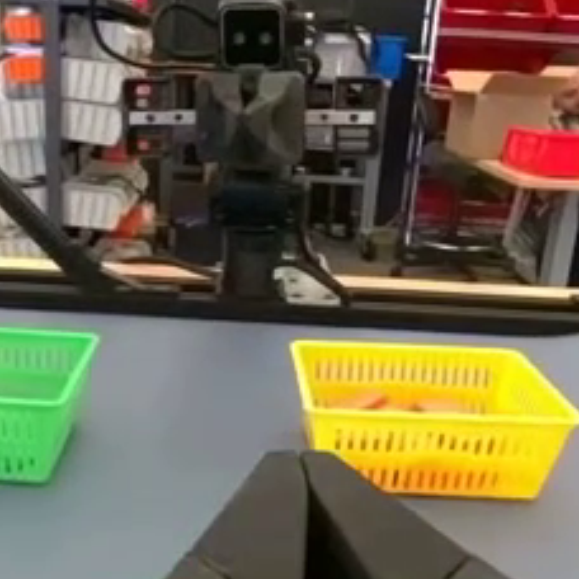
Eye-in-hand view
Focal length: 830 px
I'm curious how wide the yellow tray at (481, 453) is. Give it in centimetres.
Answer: 14.1 centimetres.
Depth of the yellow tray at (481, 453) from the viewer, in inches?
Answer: 17.5 inches.
